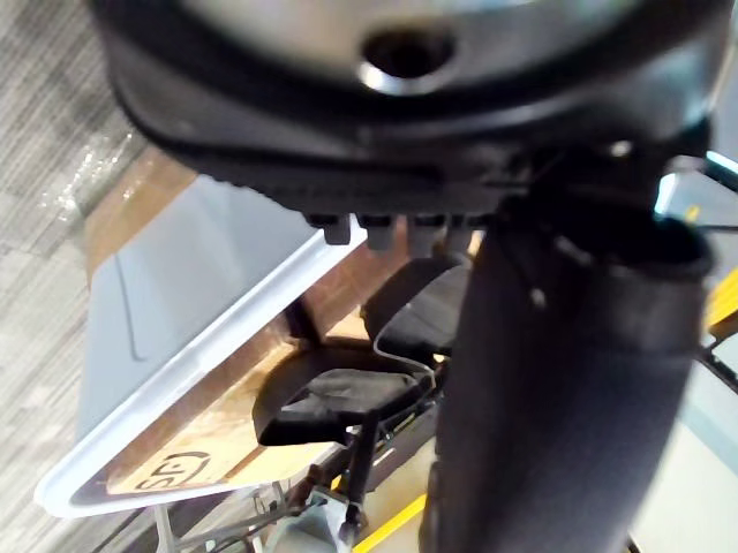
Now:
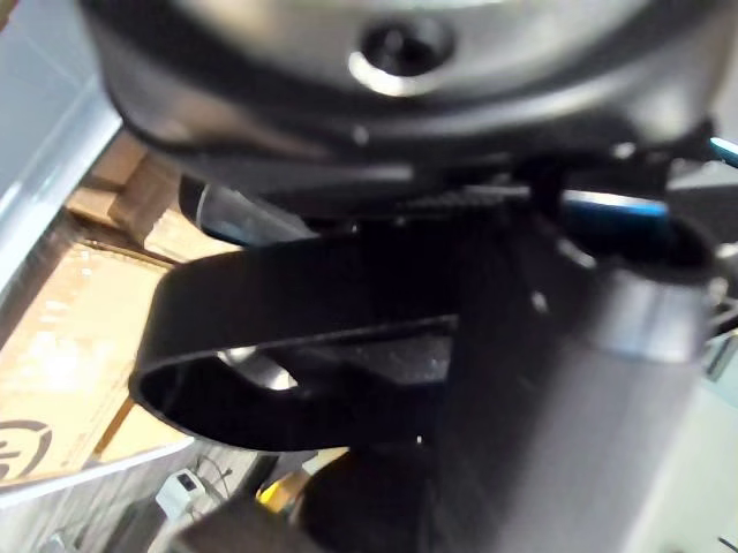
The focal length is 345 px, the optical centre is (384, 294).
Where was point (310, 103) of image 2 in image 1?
moved
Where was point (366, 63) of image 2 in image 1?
moved
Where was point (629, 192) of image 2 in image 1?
moved
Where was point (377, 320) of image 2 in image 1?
moved
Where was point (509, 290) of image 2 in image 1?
on the gripper
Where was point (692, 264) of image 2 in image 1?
on the gripper
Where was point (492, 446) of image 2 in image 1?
on the gripper
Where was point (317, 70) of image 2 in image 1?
moved
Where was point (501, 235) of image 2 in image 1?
on the gripper
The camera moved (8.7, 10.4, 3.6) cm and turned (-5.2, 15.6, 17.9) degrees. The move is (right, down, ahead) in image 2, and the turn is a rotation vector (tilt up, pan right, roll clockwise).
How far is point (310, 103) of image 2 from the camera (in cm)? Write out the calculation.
Same point in image 1: it moved, so can't triangulate
Depth by eye ≈ 4.8 cm
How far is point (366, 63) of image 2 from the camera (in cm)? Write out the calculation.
Same point in image 1: it moved, so can't triangulate
Depth by eye ≈ 4.5 cm
